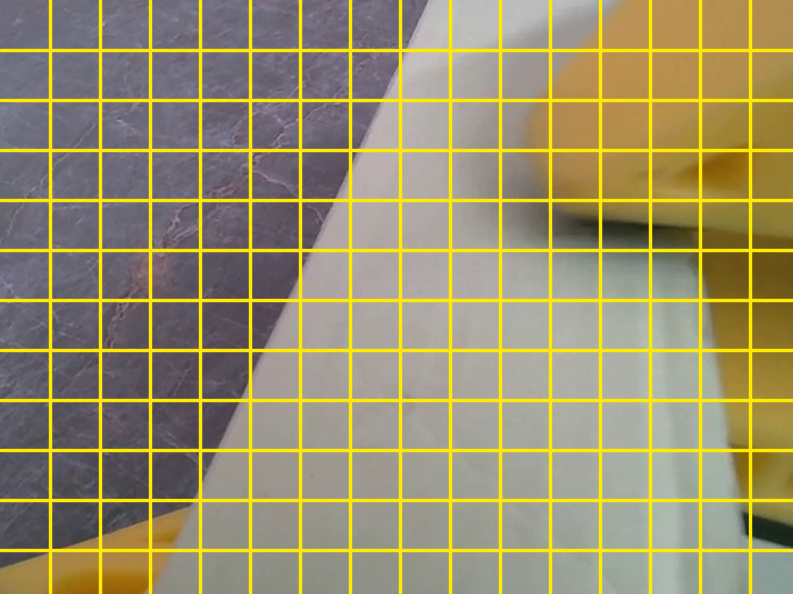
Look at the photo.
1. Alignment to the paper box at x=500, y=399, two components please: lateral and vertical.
1.4 centimeters right, then 4.1 centimeters up
